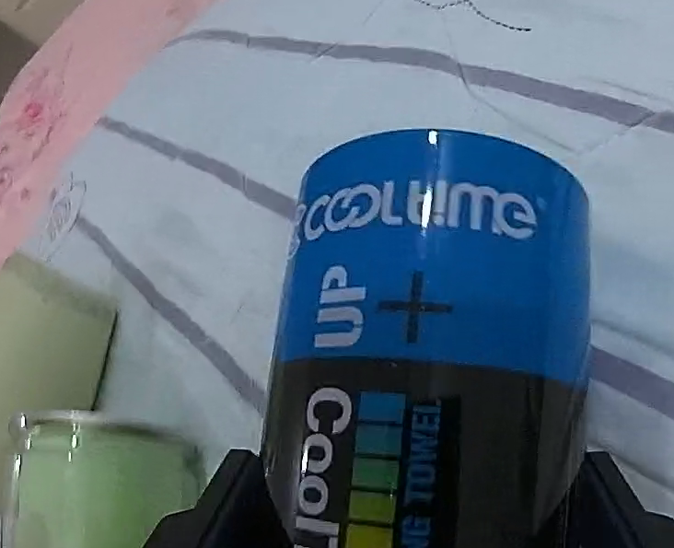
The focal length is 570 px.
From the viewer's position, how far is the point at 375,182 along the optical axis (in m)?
0.093

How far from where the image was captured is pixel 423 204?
0.089 meters

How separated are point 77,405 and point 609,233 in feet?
0.702

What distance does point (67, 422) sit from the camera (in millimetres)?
149

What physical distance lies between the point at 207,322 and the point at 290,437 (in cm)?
12.8

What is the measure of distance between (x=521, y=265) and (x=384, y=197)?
0.025 metres

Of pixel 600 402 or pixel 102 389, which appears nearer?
pixel 600 402

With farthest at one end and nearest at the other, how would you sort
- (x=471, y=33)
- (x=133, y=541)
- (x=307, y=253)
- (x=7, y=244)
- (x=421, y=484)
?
(x=7, y=244)
(x=471, y=33)
(x=133, y=541)
(x=307, y=253)
(x=421, y=484)

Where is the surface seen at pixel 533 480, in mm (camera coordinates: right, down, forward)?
(29, 31, 79)

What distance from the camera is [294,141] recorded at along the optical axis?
8.63 inches

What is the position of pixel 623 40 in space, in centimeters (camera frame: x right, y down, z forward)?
(8.4, -7.3, 14.7)

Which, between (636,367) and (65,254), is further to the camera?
(65,254)

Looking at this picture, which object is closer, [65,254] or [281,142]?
[281,142]

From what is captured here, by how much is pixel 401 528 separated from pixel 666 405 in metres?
0.071

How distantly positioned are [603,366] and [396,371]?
2.56 inches

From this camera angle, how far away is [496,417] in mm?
79

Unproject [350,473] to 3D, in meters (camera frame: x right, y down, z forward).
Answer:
(0.002, 0.029, 0.080)

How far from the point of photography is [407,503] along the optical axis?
7.6 centimetres

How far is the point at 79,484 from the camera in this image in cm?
14.2

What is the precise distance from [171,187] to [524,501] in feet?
0.747

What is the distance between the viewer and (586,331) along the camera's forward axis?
94 millimetres

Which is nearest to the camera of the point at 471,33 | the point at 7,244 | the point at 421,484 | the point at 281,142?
the point at 421,484

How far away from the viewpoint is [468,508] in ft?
0.246
